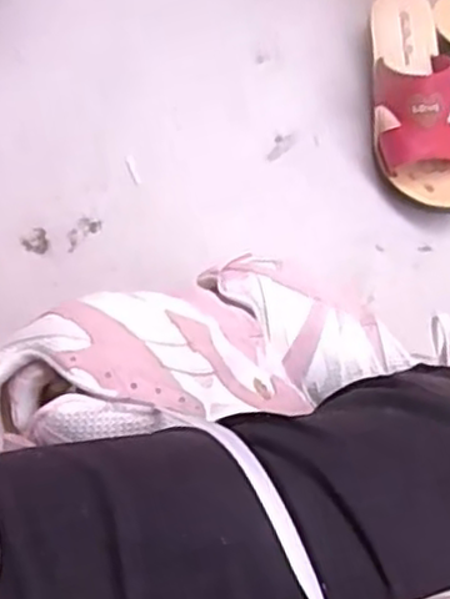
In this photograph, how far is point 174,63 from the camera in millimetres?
891

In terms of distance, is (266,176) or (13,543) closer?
(13,543)

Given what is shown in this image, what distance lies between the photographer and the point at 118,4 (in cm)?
92.2

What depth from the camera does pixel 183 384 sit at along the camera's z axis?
51.3 cm

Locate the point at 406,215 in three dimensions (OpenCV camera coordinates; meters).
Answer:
(0.176, -0.079, 0.829)

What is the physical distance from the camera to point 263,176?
2.768ft

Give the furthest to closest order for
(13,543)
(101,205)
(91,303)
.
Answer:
1. (101,205)
2. (91,303)
3. (13,543)

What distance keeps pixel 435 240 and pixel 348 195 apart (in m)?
0.095

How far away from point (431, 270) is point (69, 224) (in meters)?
0.350

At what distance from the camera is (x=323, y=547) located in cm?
33.9

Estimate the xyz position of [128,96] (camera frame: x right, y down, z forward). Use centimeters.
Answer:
(-9.7, -20.1, 87.9)

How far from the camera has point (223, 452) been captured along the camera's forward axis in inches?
14.50

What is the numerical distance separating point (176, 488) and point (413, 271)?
516 mm

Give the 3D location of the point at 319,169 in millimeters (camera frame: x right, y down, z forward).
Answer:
(93, -125, 846)

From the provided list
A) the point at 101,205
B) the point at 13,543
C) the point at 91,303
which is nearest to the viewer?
the point at 13,543

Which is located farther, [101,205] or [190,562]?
[101,205]

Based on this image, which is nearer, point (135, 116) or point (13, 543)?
point (13, 543)

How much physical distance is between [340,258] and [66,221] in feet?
0.870

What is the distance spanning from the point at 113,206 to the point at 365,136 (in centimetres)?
25.7

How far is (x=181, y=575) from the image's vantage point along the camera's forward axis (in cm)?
32.6

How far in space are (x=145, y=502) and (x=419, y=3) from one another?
677 millimetres

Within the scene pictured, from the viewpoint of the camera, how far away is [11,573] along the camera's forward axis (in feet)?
1.040

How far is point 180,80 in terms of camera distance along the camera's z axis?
0.881 meters
